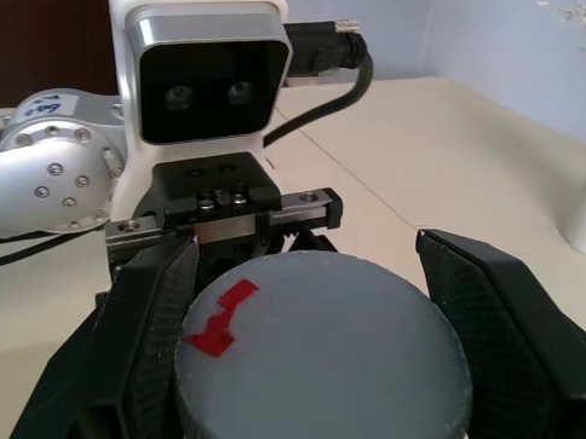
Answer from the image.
Q1. depth of the spot at [372, 206]
A1. 51.1 cm

Q2. depth of the grey ribbed lid near [317, 375]
A2. 7.5 cm

Q3. depth of the spot at [96, 202]
A3. 21.6 cm

Q4. depth of the spot at [227, 427]
A4. 6.8 cm

Q5. depth of the spot at [119, 305]
A5. 7.0 cm

